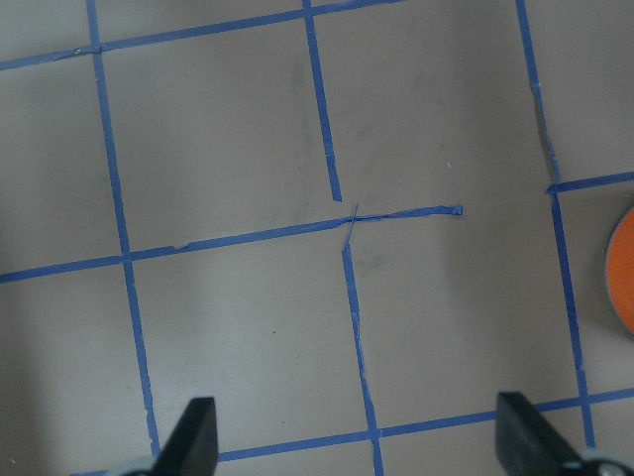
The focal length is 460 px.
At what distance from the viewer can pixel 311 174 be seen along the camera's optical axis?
51.5 centimetres

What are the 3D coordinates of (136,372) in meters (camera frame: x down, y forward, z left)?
(0.150, 0.518, 0.205)

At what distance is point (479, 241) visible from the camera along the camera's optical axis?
512 millimetres

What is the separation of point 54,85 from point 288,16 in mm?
276

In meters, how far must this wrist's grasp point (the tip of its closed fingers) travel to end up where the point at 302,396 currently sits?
0.37

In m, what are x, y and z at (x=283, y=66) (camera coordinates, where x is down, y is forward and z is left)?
(-0.193, 0.515, 0.039)

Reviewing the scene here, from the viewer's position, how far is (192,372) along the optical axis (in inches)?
20.34

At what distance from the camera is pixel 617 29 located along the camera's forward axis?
1.672 ft

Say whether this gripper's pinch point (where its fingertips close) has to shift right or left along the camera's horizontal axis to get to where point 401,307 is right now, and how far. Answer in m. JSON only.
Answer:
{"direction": "right", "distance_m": 0.081}

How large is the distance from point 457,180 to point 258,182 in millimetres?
222

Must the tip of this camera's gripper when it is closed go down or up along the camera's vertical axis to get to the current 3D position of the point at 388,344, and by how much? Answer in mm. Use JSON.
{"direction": "down", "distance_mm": 59}

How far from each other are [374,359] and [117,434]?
0.30 metres

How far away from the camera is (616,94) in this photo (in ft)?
1.67

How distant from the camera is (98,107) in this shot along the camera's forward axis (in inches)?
20.39

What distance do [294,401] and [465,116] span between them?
0.37 metres

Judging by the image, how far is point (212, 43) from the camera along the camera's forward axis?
0.52m

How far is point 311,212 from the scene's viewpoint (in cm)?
51.5

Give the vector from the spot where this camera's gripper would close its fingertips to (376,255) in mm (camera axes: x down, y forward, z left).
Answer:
(-40, 353, -53)

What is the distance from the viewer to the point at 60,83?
51.9 centimetres

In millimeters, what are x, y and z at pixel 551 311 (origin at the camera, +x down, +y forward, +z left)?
(80, 511, -259)

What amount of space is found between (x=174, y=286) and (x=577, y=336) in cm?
45.2

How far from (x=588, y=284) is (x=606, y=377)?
0.11 metres
